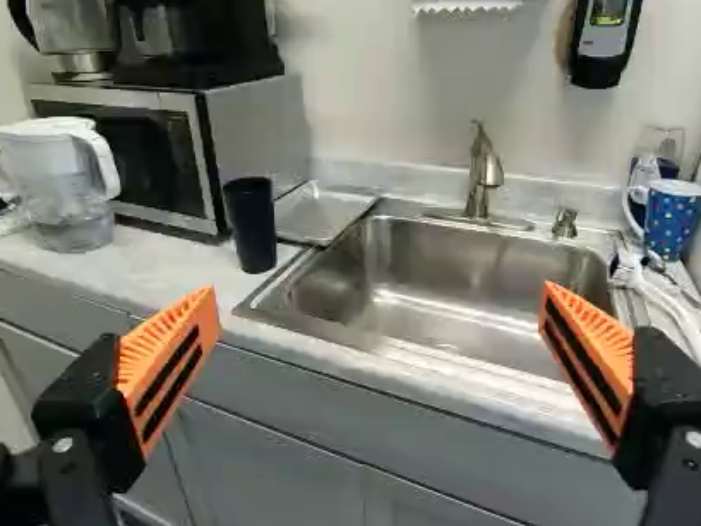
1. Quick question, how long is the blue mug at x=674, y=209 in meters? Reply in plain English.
Roughly 0.158 metres.
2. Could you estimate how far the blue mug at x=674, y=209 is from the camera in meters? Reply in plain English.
Roughly 0.761 metres from the viewpoint.
